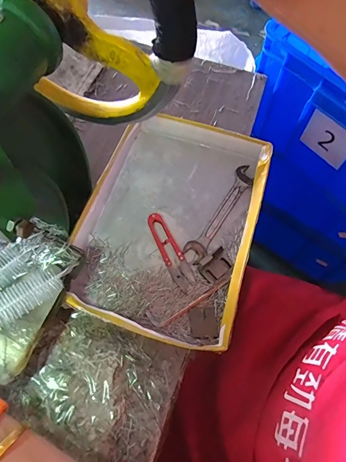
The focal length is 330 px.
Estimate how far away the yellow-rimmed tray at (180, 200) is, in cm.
45.3
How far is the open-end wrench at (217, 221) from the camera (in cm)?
47.5
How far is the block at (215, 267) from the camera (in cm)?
43.0
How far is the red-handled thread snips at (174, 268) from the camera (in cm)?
44.5
